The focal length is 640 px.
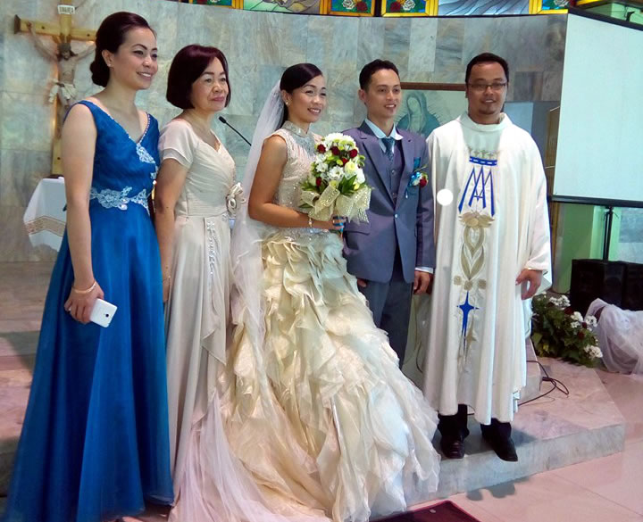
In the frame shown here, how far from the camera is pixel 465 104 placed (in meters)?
8.77

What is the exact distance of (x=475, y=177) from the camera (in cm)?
314

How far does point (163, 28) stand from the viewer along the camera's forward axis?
28.0 ft

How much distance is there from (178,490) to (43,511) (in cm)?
48

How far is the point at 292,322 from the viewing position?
8.89 ft

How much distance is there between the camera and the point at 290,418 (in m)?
2.64

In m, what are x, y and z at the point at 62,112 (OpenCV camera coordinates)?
(-3.30, -1.89, 8.19)

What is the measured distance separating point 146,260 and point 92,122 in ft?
1.68

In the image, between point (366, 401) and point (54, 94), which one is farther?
point (54, 94)

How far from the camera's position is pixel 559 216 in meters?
8.33

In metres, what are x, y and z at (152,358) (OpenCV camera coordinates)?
(-0.61, 0.35, 2.33)

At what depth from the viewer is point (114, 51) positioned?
224cm

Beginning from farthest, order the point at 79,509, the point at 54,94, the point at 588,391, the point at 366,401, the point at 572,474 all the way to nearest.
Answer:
the point at 54,94, the point at 588,391, the point at 572,474, the point at 366,401, the point at 79,509

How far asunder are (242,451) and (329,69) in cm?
764

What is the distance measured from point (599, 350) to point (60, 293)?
4613mm

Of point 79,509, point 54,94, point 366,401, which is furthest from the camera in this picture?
point 54,94

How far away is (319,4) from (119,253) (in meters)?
8.09

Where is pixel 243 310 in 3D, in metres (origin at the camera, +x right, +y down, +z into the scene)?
(-0.32, 0.21, 2.65)

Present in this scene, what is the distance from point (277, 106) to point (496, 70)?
106 cm

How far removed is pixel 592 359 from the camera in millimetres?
5359

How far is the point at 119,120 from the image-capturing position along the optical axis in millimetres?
2260

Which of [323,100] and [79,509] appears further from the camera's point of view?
[323,100]

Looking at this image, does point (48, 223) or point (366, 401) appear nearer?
point (366, 401)
